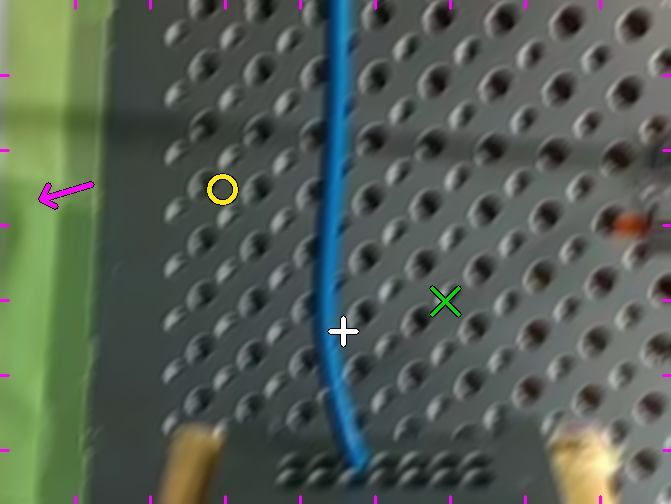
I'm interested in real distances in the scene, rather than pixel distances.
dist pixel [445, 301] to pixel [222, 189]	8.7 centimeters.
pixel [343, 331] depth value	34.6 centimeters.
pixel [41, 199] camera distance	37.0 centimeters.
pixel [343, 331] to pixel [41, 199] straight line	12.2 centimeters.
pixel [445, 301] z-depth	33.6 centimeters.
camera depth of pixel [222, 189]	35.0 centimeters.
